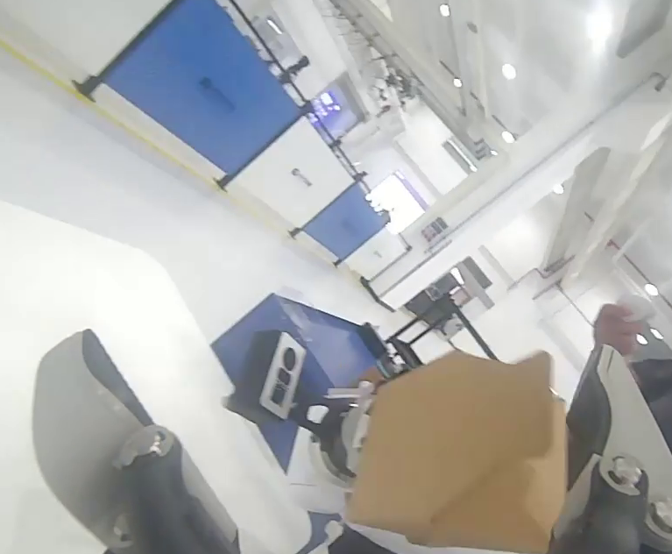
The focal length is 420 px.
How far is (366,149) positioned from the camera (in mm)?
7232

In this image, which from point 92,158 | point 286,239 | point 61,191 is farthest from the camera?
point 286,239

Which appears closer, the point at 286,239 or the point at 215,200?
the point at 215,200

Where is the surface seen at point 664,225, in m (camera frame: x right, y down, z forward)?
(5.219, -0.870, 6.140)

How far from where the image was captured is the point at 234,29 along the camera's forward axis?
330.2 centimetres

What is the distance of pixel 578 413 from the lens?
10.2 cm

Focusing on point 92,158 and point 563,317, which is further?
point 563,317

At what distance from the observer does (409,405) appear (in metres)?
0.22

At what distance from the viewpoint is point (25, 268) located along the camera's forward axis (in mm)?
561

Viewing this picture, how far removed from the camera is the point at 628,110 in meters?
5.41

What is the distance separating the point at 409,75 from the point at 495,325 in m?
4.33

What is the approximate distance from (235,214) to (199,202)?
0.60 metres

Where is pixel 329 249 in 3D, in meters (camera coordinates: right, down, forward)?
(-0.074, -0.372, 5.954)

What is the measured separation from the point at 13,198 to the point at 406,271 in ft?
18.18

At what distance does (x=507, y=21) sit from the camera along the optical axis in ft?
18.65

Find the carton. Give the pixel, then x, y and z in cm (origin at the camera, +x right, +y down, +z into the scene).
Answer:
(468, 458), at (5.9, 8.0, 17.3)

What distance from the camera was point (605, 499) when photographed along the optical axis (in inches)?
2.69

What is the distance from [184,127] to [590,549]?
401.2 centimetres
